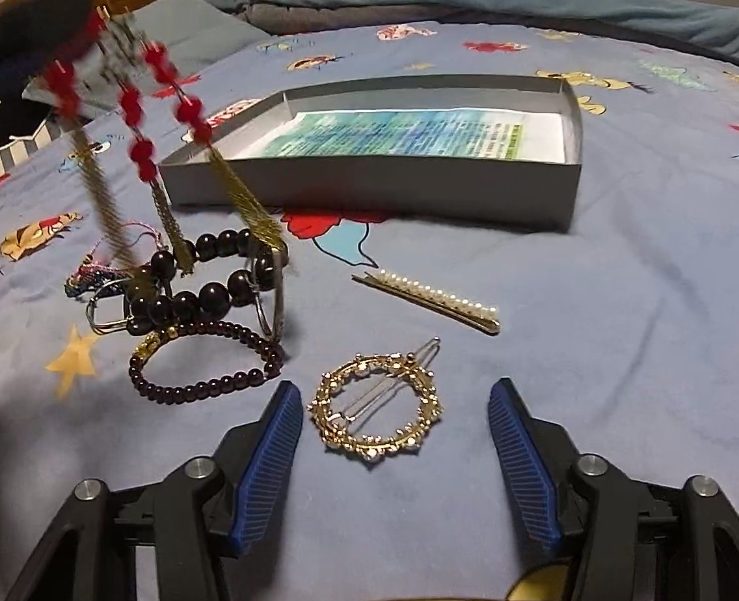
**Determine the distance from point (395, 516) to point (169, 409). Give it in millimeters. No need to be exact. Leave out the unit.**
96

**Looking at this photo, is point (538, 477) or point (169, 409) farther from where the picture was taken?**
point (169, 409)

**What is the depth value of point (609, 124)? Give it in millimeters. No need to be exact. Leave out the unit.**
278

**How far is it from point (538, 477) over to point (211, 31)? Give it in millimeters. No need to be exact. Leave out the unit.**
1330

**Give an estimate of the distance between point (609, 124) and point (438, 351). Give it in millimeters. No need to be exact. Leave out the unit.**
286

